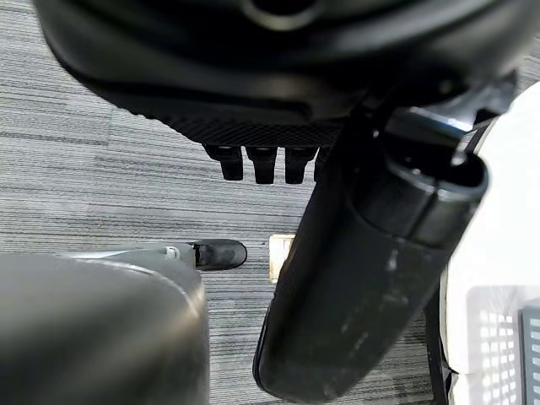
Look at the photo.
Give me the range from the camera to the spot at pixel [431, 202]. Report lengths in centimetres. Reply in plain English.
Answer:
The spot at pixel [431, 202] has a depth from the camera of 4.3cm.
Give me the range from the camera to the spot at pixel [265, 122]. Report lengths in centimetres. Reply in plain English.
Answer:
The spot at pixel [265, 122] has a depth from the camera of 6.6cm.
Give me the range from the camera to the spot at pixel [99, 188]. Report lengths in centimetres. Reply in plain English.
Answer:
The spot at pixel [99, 188] has a depth from the camera of 54.4cm.
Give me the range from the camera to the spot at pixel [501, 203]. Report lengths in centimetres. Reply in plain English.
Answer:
The spot at pixel [501, 203] has a depth from the camera of 30.5cm.
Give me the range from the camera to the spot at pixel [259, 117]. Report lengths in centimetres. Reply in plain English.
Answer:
The spot at pixel [259, 117] has a depth from the camera of 6.2cm.
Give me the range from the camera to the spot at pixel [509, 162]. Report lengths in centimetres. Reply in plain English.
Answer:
The spot at pixel [509, 162] has a depth from the camera of 31.9cm.
